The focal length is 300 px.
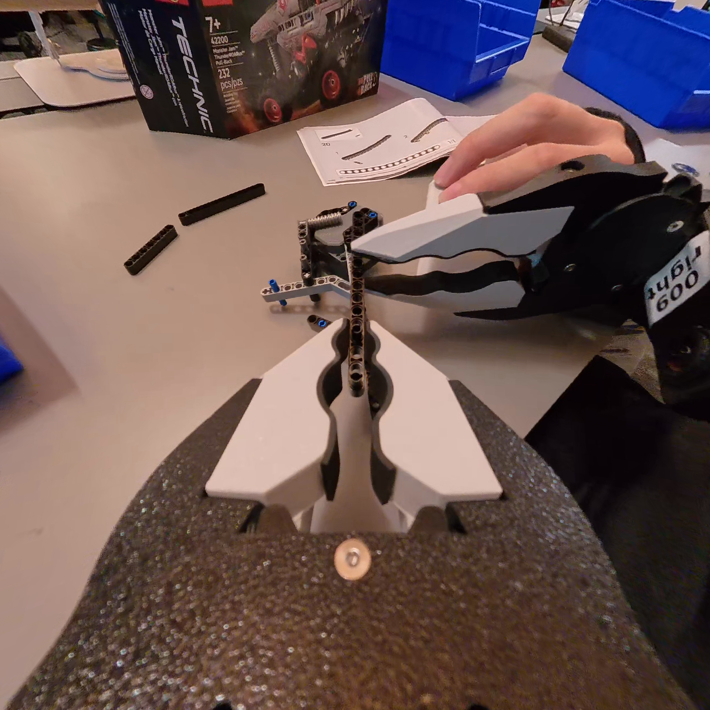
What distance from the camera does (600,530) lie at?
17.6 centimetres

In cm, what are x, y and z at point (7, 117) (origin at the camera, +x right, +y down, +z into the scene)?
(-39.3, -26.8, 33.6)

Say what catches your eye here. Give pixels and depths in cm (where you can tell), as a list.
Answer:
- blue pin [323, 323]
- long black holed beam [357, 292]: 15.6 cm
- grey beam [297, 287]: 20.8 cm
- open instruction booklet [384, 142]: 36.2 cm
- partly built assembly [326, 253]: 21.5 cm

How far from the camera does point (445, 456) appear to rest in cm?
7.2

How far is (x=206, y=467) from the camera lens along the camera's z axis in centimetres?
6.9

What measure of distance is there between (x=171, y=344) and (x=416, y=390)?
0.18 m

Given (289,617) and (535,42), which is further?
(535,42)

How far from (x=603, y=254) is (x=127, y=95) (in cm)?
54.3

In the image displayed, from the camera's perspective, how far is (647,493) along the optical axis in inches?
7.26

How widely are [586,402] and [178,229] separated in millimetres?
363

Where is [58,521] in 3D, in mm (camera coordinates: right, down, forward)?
(-143, 80, 144)

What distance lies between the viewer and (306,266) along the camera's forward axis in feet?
0.67

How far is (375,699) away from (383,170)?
38.9 cm

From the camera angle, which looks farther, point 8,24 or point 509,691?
point 8,24

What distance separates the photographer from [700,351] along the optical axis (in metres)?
0.12

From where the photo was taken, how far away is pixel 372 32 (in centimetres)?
38.9

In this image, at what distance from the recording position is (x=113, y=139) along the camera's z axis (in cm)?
32.5

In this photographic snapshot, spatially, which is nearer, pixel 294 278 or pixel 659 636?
pixel 659 636
